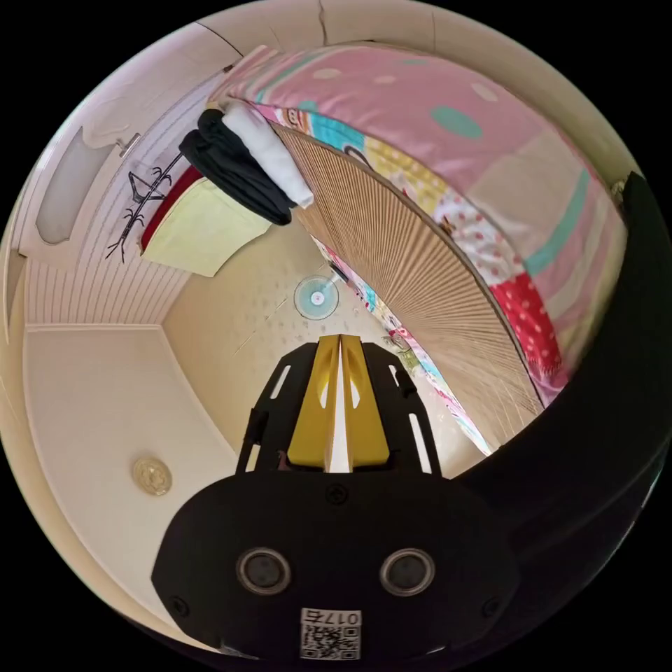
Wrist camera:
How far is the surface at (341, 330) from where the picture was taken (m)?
The depth is 1.50 m.

